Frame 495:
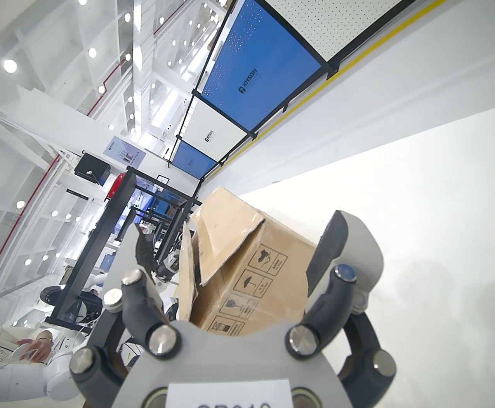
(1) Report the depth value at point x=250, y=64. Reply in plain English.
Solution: I'd estimate 2.194 m.
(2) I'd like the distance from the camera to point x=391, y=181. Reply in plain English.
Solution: About 0.278 m.
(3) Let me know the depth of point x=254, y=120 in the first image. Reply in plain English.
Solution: It's about 3.050 m away.
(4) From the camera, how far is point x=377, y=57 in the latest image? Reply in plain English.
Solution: 1.411 m.
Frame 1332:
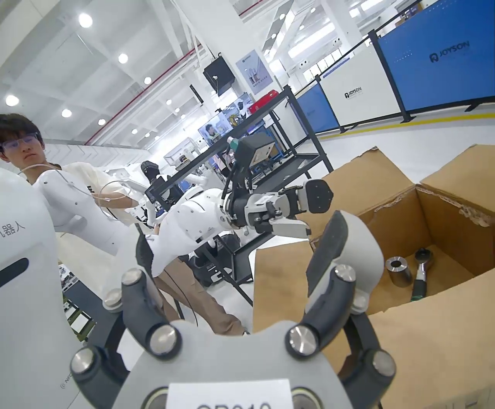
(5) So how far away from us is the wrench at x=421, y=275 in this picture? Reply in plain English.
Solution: Roughly 0.344 m.
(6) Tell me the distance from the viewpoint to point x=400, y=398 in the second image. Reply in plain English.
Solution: 0.153 m or so.
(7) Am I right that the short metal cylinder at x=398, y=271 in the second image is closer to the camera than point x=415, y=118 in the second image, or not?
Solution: yep
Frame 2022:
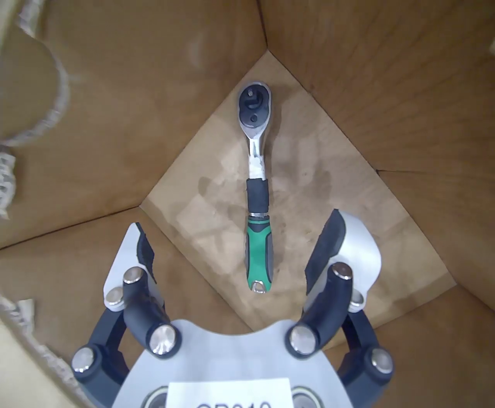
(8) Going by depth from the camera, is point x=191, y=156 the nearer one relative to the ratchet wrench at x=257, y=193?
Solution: nope
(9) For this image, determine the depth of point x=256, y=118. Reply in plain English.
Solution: Around 0.166 m.
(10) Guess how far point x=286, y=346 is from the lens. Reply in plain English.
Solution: That's 0.062 m.
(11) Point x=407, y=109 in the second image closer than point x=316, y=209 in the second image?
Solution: nope
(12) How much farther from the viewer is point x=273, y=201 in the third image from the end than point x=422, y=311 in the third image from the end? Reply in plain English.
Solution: 0.358 m more distance.
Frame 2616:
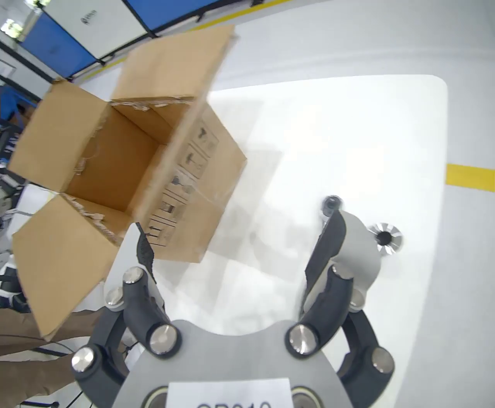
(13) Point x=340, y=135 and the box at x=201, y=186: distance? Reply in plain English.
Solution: 0.257 m or so.
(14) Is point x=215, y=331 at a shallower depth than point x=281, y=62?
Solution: yep
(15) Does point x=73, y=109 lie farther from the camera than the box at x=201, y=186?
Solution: yep
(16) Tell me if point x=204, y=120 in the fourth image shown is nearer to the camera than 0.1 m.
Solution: nope
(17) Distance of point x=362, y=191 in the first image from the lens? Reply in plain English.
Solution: Roughly 0.313 m from the viewpoint.
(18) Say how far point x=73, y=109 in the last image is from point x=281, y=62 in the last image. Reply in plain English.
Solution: It's about 1.392 m.
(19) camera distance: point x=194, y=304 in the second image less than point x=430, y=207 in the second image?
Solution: nope
